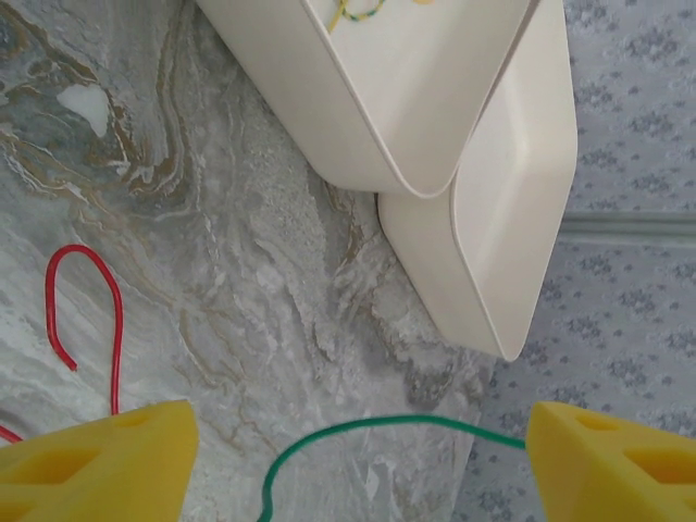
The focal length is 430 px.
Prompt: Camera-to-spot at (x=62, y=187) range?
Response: 17.7 centimeters

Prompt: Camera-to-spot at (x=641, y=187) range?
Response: 64.6 centimeters

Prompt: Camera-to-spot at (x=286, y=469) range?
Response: 29.7 centimeters

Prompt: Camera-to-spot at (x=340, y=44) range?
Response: 29.8 centimeters

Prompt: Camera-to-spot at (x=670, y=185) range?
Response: 62.2 centimeters

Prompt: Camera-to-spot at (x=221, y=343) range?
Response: 24.6 centimeters

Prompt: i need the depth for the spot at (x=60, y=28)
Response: 17.1 centimeters

